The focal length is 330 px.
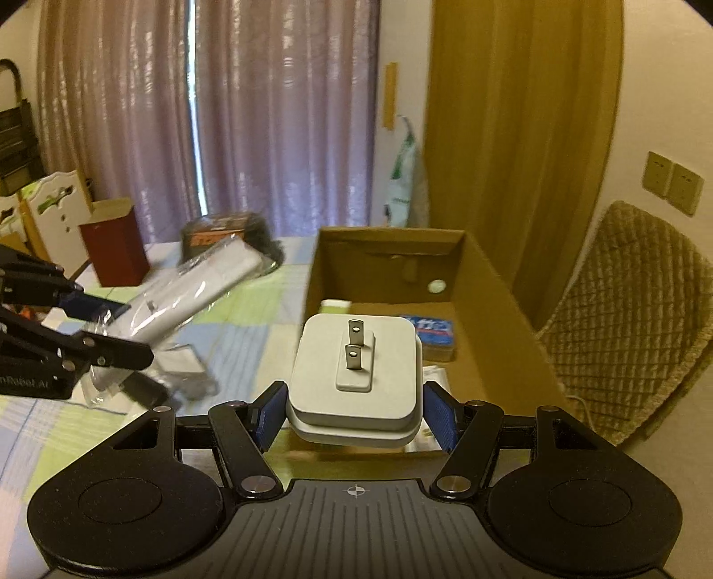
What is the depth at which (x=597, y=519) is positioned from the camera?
37 mm

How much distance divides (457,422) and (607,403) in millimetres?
706

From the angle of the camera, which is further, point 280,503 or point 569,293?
point 569,293

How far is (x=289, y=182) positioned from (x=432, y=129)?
999 mm

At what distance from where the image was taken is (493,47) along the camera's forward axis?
18.24 inches

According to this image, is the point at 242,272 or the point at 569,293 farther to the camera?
the point at 569,293

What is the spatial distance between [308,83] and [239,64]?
0.321 m

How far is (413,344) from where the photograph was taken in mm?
141

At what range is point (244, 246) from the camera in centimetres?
21.9

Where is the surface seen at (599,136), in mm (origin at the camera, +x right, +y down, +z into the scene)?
(590, -417, 564)

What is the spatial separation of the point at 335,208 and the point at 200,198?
66.1cm

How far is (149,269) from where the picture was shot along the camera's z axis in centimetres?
57.9

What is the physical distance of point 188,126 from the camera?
118.7 cm

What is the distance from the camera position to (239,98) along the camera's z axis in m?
1.173

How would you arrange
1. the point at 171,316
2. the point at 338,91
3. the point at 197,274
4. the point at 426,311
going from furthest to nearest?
the point at 338,91, the point at 426,311, the point at 197,274, the point at 171,316

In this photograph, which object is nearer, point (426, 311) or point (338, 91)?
point (426, 311)

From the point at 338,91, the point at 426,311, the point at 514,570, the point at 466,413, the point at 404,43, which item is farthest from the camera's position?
the point at 338,91

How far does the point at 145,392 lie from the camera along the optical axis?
32.9 centimetres

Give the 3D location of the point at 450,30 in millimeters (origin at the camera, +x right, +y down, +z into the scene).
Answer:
(181, -527, 448)

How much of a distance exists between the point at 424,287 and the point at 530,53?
1.820 feet

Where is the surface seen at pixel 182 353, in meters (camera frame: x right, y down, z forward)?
(-0.217, 0.056, 0.378)

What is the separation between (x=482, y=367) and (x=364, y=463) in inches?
10.11

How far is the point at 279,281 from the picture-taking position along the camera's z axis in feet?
1.842
